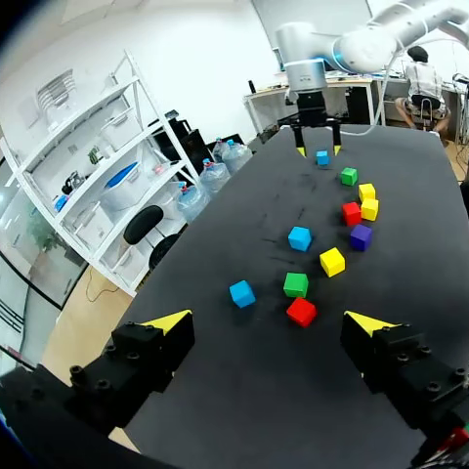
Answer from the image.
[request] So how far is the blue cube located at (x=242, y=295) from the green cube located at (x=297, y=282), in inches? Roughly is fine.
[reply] 4 in
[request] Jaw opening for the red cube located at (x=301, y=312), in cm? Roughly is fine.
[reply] 4 cm
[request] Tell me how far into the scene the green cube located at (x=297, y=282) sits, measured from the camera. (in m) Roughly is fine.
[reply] 0.31 m
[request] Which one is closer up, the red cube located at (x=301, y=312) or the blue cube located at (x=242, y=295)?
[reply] the red cube
